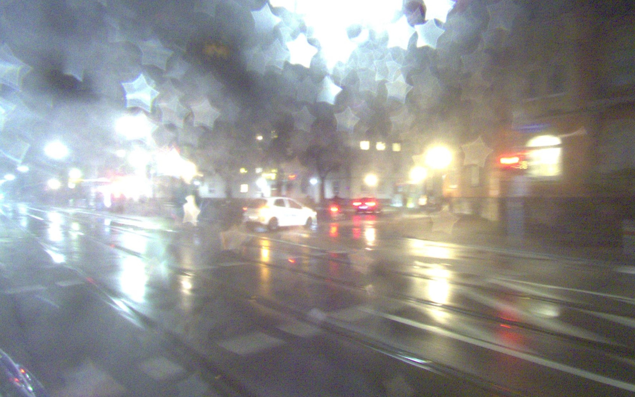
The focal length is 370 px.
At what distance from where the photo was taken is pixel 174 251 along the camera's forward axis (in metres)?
37.5

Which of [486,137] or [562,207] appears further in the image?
[486,137]

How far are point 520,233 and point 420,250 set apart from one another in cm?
571

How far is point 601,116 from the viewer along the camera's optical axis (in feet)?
54.9

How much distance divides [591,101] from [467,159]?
14451 millimetres

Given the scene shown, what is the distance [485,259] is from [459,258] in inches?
26.9

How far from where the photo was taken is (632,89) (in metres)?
15.9

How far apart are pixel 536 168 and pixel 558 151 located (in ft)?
28.8

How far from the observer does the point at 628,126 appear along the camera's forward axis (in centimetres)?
1619

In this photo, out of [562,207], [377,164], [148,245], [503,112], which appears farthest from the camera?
[377,164]

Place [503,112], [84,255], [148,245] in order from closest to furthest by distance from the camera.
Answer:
[84,255], [148,245], [503,112]

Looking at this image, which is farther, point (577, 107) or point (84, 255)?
point (577, 107)

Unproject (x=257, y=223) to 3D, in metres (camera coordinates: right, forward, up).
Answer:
(-2.49, 15.43, -0.98)

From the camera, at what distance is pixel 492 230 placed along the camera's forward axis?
15.1m

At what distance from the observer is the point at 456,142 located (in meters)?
32.4

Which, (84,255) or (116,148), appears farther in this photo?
(116,148)

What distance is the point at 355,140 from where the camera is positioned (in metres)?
53.6

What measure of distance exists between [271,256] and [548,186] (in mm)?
13771

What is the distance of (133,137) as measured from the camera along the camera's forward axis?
67040 mm

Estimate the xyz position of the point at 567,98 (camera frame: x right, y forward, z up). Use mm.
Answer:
(11845, 17578, 4602)

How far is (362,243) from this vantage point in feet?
39.1

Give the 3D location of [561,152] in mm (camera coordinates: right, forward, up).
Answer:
(11761, 17909, 2158)

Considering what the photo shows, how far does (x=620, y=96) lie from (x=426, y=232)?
9116 millimetres
